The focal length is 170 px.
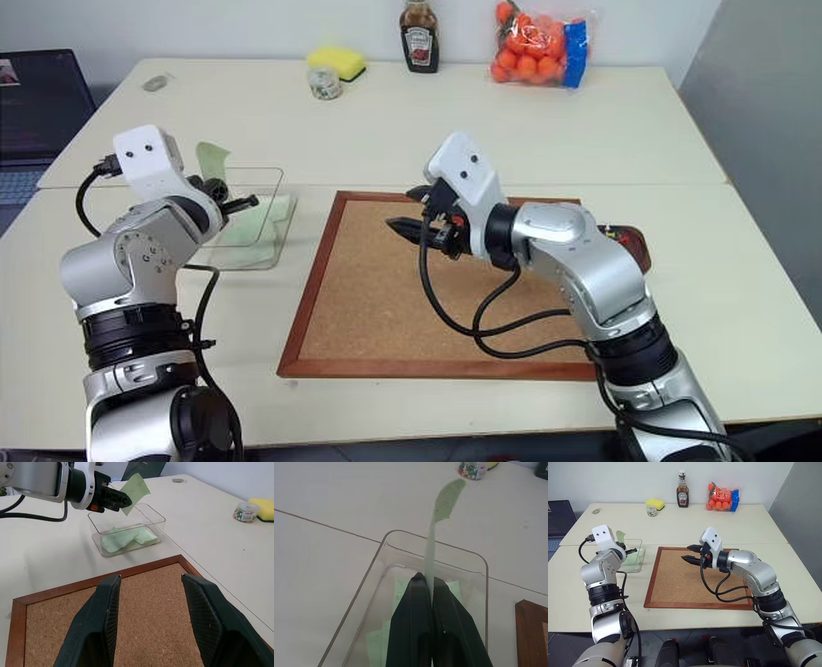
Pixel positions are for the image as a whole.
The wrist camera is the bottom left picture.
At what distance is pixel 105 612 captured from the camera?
2.49 inches

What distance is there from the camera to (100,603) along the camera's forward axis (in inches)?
2.65

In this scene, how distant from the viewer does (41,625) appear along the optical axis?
0.226 m

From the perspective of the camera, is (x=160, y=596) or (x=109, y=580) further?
(x=160, y=596)

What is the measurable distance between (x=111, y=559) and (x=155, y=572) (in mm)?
98

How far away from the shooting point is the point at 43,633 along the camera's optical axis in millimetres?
217

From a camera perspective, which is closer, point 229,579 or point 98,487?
point 98,487

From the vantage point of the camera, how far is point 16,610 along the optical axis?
24.0 cm

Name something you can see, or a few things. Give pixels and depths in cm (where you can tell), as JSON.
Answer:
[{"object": "green note", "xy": [135, 488], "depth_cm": 33.7}, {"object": "clear box", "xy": [127, 531]}]

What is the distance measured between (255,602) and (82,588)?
290 millimetres

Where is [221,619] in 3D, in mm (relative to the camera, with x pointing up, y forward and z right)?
(-20, 60, 31)

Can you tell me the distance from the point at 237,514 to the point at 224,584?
300 millimetres

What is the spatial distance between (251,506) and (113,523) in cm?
40.1

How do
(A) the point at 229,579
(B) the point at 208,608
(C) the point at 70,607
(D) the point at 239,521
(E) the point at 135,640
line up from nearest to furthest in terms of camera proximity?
1. (B) the point at 208,608
2. (E) the point at 135,640
3. (C) the point at 70,607
4. (A) the point at 229,579
5. (D) the point at 239,521

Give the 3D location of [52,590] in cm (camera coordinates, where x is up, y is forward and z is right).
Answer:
(-4.3, 27.1, -13.2)

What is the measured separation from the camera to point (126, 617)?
0.236 metres

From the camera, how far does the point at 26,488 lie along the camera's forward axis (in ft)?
0.697

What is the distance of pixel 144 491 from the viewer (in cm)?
34.7
